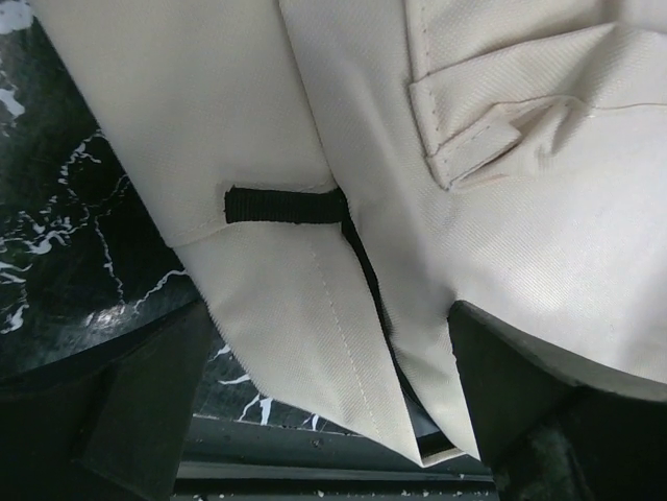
depth of the surface at (254, 476)
about 22.4 cm

Determine the distance from the surface at (458, 151) to the surface at (335, 482).
about 22.9 cm

What's the z-distance of the surface at (505, 115) from the camera?
about 11.3 cm

Can you tell if the surface at (235, 308) is more than 30 cm away from the camera?
no

Which is nearest the camera out of the surface at (335, 482) and the surface at (534, 357)?
the surface at (534, 357)

What is the depth value of the surface at (565, 184)?
about 13.9 cm

